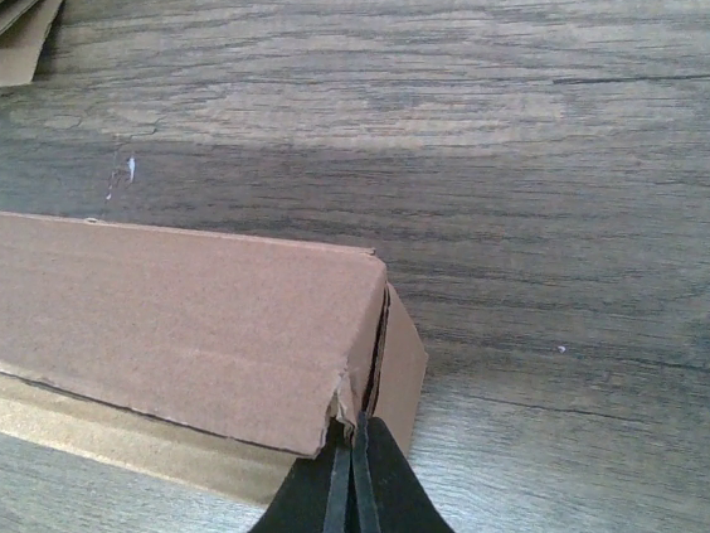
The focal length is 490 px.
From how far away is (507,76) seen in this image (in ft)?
0.644

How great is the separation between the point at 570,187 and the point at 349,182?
3.37 inches

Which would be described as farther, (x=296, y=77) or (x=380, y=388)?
(x=296, y=77)

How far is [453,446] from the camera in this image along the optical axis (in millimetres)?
182

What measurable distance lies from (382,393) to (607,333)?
10.8cm

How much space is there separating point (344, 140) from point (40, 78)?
6.80 inches

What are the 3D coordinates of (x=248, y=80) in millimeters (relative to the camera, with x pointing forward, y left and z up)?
(223, 49, 85)

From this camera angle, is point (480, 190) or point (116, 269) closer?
point (116, 269)

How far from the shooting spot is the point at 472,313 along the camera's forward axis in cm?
18.7

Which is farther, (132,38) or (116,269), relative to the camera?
(132,38)

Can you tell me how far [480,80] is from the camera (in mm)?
199

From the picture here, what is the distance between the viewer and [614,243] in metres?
0.179

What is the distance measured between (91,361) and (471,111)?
165 mm

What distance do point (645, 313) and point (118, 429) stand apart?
0.553ft

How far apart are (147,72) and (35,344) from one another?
0.612 ft

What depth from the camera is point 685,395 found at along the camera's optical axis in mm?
167

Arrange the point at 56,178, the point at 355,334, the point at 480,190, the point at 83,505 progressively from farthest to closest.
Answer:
the point at 56,178
the point at 83,505
the point at 480,190
the point at 355,334

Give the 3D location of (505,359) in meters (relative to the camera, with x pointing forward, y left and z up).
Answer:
(0.182, -0.055, -0.034)

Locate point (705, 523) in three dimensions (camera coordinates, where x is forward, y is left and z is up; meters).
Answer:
(0.161, -0.114, -0.084)

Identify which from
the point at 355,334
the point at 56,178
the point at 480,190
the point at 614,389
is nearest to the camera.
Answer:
the point at 355,334

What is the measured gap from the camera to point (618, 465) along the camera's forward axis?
16.9cm

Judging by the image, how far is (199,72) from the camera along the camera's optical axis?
0.754 feet

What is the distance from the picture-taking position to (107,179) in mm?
233
